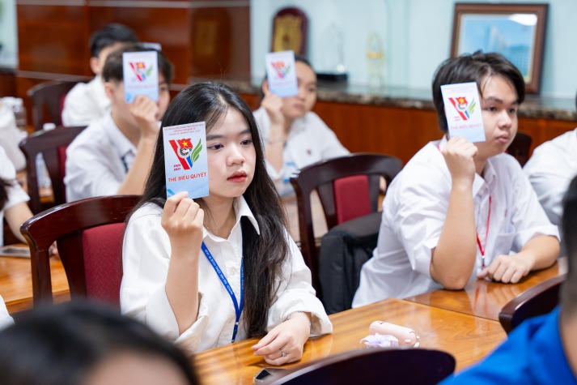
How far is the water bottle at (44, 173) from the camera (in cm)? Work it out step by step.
Endpoints: (39, 153), (46, 188)
Actual size ≈ 15.7 cm
Size in the image = sqrt((46 - 39)^2 + (188 - 153)^2) = 36 px
Focal length ≈ 810 px
Distance from the camera = focal length * actual size / size in the image = 810 * 15.7 / 36 = 353.2 cm
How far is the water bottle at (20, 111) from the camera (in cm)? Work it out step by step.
Endpoints: (16, 97), (24, 129)
Actual size ≈ 19.7 cm
Size in the image = sqrt((24 - 16)^2 + (129 - 97)^2) = 33 px
Distance from the camera = focal length * actual size / size in the image = 810 * 19.7 / 33 = 483.5 cm
